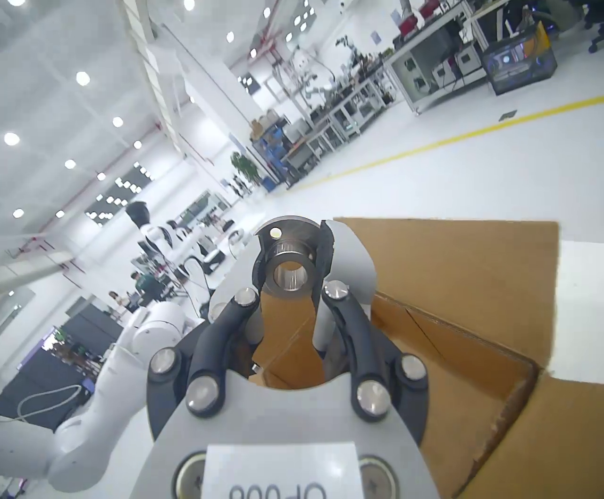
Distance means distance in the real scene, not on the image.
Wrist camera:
Query: distance from pixel [167, 66] to pixel [508, 308]?
Result: Roughly 7.01 metres.
Query: Depth of pixel [167, 66] from the viewer?
Result: Roughly 4.98 metres.
Query: Estimate how far pixel [109, 187] lies from pixel [205, 372] in the physical scene.
Result: Roughly 9.32 metres.
Query: Which of pixel [508, 308] and pixel [522, 425] is at the greater distance from the camera?
Result: Pixel [508, 308].
Query: how far apart pixel [522, 425] and pixel [64, 194]
Result: Roughly 9.72 metres.
Query: Which sits in front relative to the camera, pixel [64, 194] or pixel [205, 372]?
Result: Pixel [205, 372].
Query: What's the depth to pixel [109, 187]?
Result: Roughly 7.09 metres.
Query: Quick one: depth of pixel [169, 18]?
Result: Roughly 4.62 metres.
